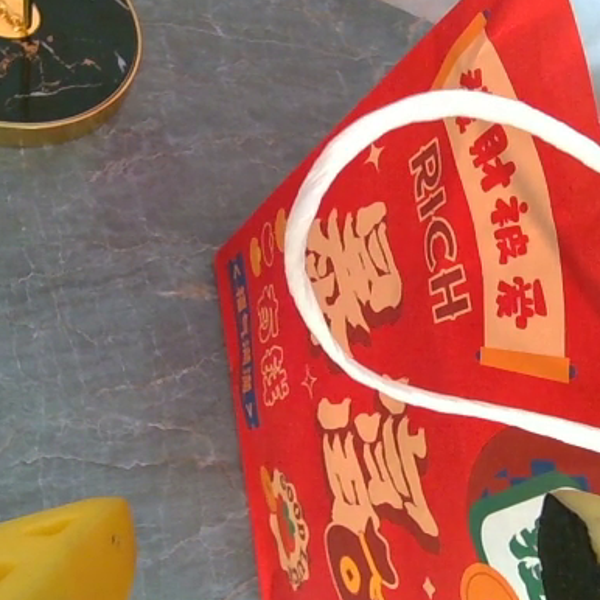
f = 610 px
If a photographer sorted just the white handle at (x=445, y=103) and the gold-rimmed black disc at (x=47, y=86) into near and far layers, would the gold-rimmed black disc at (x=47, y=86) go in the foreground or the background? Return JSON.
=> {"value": "the background"}
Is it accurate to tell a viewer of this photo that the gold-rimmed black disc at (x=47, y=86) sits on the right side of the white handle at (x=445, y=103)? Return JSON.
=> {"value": "no"}
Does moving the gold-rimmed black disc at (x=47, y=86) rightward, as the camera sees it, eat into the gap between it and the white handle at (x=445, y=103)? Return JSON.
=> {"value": "yes"}
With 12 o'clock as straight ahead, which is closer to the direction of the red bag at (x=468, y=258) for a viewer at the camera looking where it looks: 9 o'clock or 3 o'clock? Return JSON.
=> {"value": "3 o'clock"}
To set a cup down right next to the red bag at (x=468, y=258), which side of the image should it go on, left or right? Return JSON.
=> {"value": "right"}
